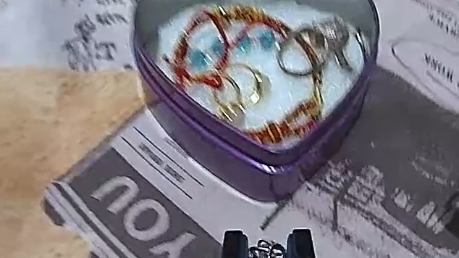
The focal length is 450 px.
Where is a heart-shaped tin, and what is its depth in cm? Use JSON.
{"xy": [270, 159], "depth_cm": 14.0}
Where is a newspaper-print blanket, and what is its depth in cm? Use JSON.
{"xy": [451, 14], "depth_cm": 22.2}
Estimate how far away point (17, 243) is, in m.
0.127
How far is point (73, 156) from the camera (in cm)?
15.8
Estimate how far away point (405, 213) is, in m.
0.155
